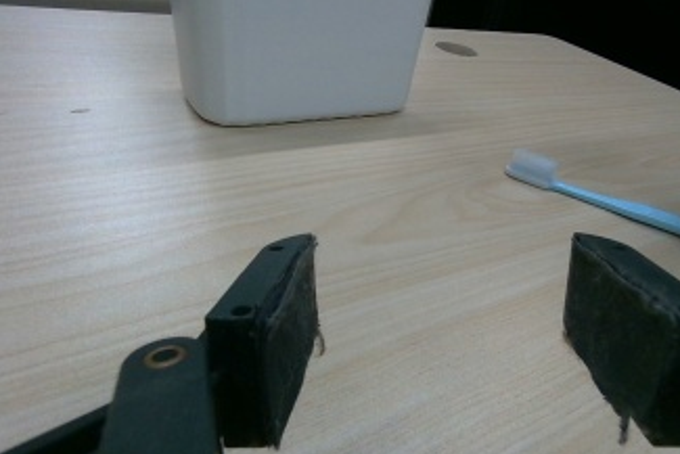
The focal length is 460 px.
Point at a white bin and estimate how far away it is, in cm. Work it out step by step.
Pixel: (298, 44)
Edge pixels: (178, 53), (417, 53)
Span in pixels = 417 - 178 = 239 px
Real span ≈ 14.0 cm
Distance = focal length · real span / span in pixels = 460 · 14.0 / 239 = 26.9 cm
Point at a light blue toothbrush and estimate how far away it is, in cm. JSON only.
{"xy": [632, 212], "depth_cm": 26.6}
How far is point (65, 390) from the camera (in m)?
0.123
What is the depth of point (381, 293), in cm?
17.7
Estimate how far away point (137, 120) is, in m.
0.245
